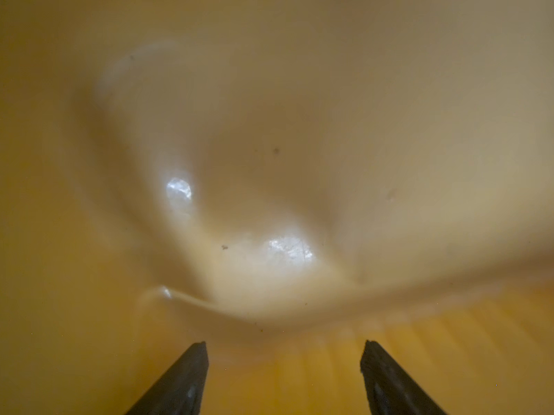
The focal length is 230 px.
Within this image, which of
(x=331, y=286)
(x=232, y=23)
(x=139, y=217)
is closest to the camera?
(x=232, y=23)

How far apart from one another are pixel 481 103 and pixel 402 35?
0.038 metres

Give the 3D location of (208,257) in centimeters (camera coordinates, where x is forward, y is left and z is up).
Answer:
(9.9, 2.9, -2.0)

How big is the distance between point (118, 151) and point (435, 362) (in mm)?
153

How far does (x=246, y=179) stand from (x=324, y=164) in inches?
1.16

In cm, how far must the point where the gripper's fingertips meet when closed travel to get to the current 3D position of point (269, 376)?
2.7

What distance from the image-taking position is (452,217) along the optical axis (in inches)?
3.90

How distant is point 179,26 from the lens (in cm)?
6.8

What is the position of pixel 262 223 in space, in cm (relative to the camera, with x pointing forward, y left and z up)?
(9.5, 0.6, -0.7)

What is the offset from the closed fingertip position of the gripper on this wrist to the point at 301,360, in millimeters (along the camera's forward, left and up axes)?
(19, -10, -15)

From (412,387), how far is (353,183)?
0.211 feet

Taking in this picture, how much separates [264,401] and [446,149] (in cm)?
12.4

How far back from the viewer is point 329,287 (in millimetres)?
110

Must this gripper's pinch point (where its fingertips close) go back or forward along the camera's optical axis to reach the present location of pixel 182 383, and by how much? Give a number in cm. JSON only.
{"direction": "back", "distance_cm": 2.3}

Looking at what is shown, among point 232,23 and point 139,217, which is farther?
point 139,217

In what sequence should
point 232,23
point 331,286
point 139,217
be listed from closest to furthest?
point 232,23
point 139,217
point 331,286

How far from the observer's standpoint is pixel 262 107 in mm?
77

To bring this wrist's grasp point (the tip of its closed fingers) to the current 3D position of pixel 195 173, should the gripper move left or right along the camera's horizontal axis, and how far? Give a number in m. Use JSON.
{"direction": "left", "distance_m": 0.031}

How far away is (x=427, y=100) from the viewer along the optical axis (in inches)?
3.12

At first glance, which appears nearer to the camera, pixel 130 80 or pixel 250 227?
pixel 130 80

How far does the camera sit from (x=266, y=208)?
92 millimetres

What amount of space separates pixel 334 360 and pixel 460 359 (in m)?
0.057

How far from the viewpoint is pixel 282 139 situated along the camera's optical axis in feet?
0.269

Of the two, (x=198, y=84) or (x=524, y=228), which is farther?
(x=524, y=228)

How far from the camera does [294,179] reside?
8.8 cm

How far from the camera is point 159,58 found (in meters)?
0.070

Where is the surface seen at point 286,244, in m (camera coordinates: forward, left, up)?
(0.099, -0.004, -0.016)
